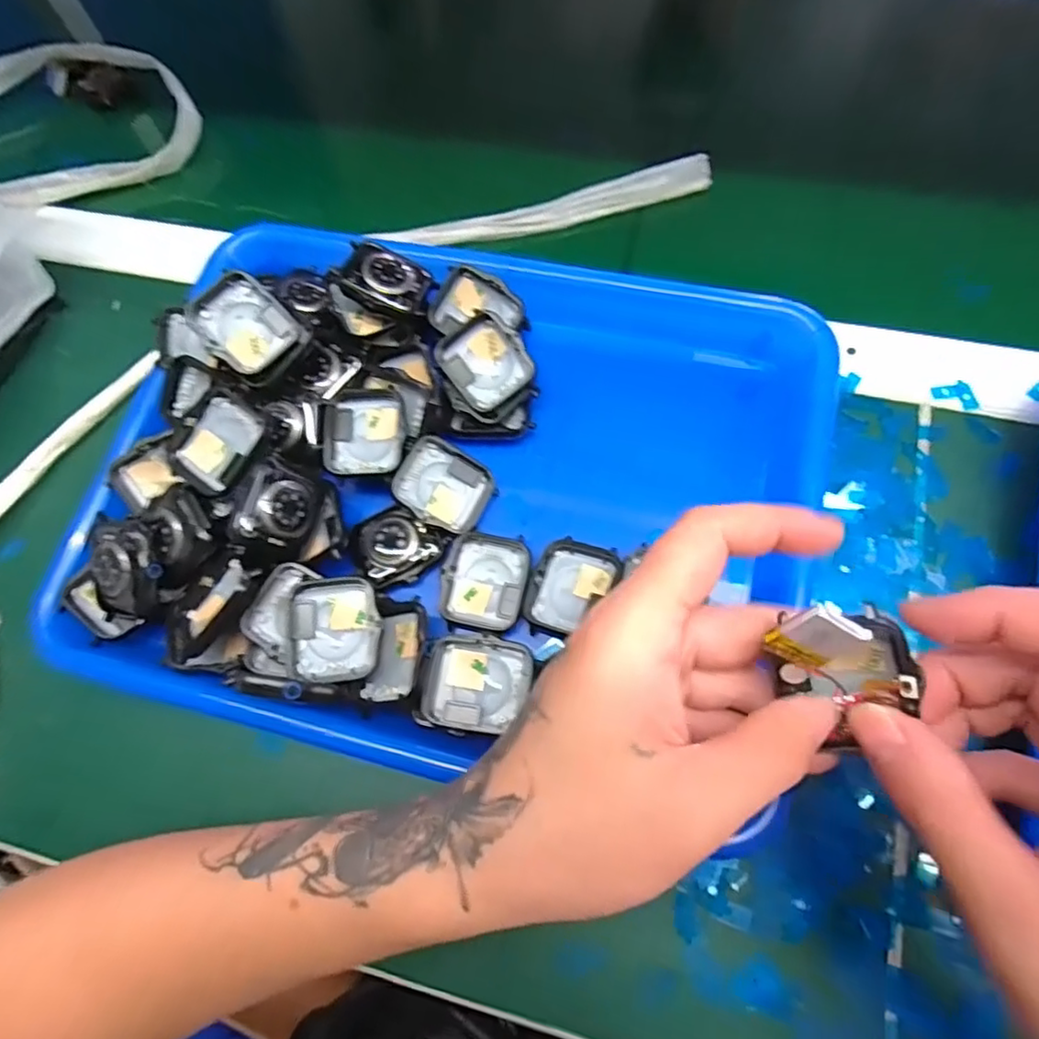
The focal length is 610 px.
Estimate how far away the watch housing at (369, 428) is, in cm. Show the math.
Opposite edges: (363, 391), (362, 476)
Actual size ≈ 4.1 cm
Size in the image = √((363 - 362)² + (476 - 391)²) = 85 px
Distance = focal length · actual size / size in the image = 610 · 4.1 / 85 = 29.4 cm
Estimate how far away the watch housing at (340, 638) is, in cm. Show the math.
Opposite edges: (336, 579), (336, 683)
Actual size ≈ 4.5 cm
Size in the image = 683 - 579 = 104 px
Distance = focal length · actual size / size in the image = 610 · 4.5 / 104 = 26.4 cm
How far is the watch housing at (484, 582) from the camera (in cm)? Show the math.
Opposite edges: (492, 536), (473, 628)
Actual size ≈ 4.4 cm
Size in the image = √((492 - 473)² + (628 - 536)²) = 94 px
Distance = focal length · actual size / size in the image = 610 · 4.4 / 94 = 28.6 cm
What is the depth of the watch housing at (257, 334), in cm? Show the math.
Opposite edges: (207, 291), (286, 367)
Actual size ≈ 5.3 cm
Size in the image = √((286 - 207)² + (367 - 291)²) = 110 px
Distance = focal length · actual size / size in the image = 610 · 5.3 / 110 = 29.4 cm
